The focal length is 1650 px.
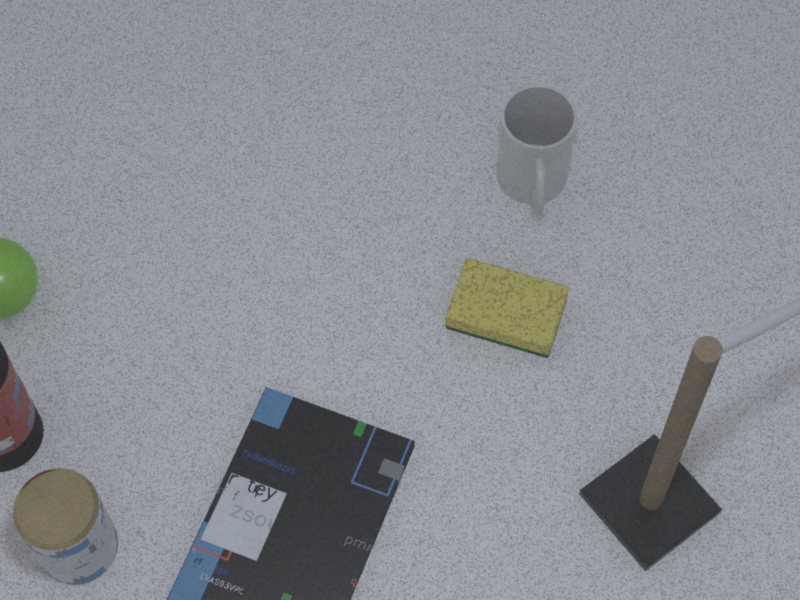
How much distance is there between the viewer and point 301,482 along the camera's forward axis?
5.002 ft

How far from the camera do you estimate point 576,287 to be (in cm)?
162.5

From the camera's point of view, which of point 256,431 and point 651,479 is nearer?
point 651,479

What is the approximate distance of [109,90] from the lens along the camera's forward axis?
5.682 feet

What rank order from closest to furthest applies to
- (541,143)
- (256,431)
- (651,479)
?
(651,479) < (256,431) < (541,143)

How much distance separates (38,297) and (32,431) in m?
0.161

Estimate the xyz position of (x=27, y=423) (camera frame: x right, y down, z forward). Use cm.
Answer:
(-34.0, 11.3, 150.4)

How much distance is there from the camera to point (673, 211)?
1662 mm

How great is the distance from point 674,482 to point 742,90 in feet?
1.481

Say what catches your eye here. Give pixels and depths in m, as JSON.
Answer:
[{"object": "sponge", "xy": [506, 307], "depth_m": 1.584}, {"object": "mug", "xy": [535, 126], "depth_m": 1.664}]

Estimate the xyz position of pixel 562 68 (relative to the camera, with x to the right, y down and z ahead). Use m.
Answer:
(0.171, -0.244, 1.739)

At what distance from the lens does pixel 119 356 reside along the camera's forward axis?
159.6 cm

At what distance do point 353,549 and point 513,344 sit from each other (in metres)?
0.255

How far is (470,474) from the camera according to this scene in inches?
60.59

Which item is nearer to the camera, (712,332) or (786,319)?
(786,319)

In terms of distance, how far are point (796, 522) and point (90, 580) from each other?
64.6cm

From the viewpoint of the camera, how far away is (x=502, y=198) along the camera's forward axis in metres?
1.670

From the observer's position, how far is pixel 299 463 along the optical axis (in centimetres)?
153.3
